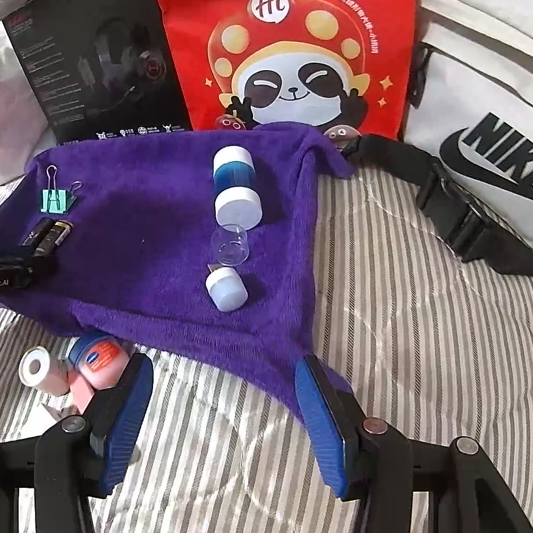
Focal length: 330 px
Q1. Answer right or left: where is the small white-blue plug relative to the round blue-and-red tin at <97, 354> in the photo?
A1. Right.

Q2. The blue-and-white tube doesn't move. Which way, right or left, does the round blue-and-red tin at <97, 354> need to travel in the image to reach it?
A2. Right.

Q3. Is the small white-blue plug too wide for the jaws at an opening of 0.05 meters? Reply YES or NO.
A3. NO.

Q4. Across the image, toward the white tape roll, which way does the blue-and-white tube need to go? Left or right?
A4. Left.

